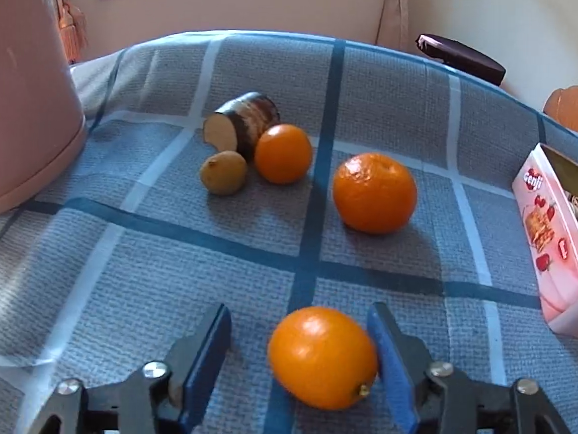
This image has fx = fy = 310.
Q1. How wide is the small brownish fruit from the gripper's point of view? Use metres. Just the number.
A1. 0.027

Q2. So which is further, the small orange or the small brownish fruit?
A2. small brownish fruit

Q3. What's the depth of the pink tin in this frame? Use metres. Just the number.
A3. 0.146

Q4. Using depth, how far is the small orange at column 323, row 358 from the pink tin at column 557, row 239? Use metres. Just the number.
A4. 0.172

